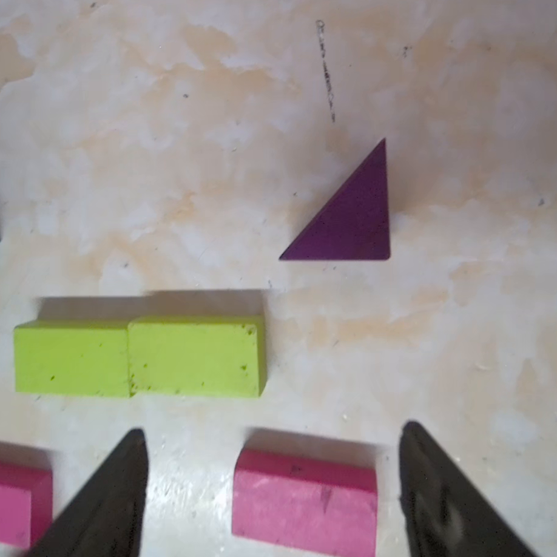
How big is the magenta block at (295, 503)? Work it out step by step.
True size ≈ 5.9 cm
Endpoints: (232, 492), (376, 517)
Apparent size = √((376 − 232)² + (517 − 492)²) = 146 px
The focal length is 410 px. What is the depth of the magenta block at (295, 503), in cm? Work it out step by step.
Depth = focal length × true size ÷ apparent size = 410 × 5.9 ÷ 146 = 16.6 cm
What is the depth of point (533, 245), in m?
0.163
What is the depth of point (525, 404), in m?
0.164
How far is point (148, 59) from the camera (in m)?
0.195
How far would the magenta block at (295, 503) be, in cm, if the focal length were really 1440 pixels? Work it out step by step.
Depth = focal length × true size ÷ apparent size = 1440 × 5.9 ÷ 146 = 58.2 cm
